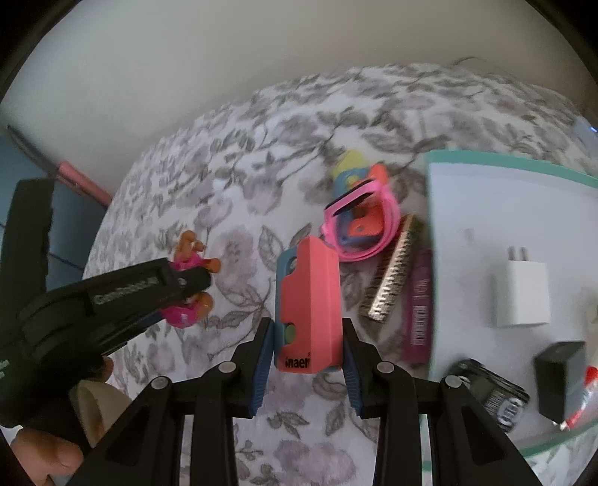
1. Identify whichever of the spot at pixel (425, 378) and the spot at pixel (272, 261) lies farther from the camera.
Looks like the spot at pixel (272, 261).
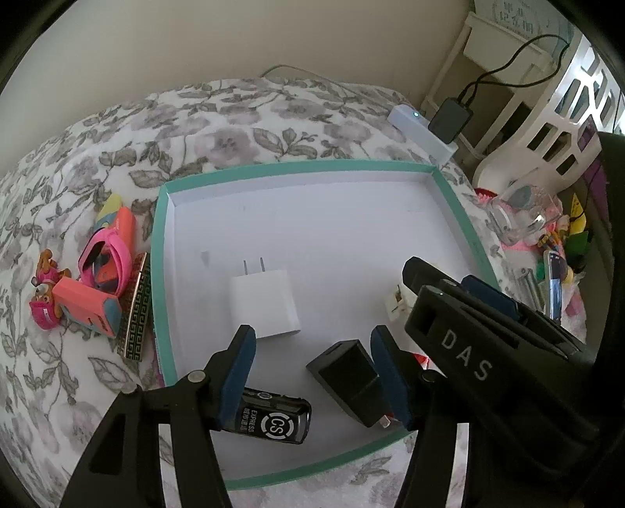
2. Identify whichever of the spot at pixel (225, 354) and the spot at pixel (133, 369) lies farther from the camera.
Looks like the spot at pixel (133, 369).
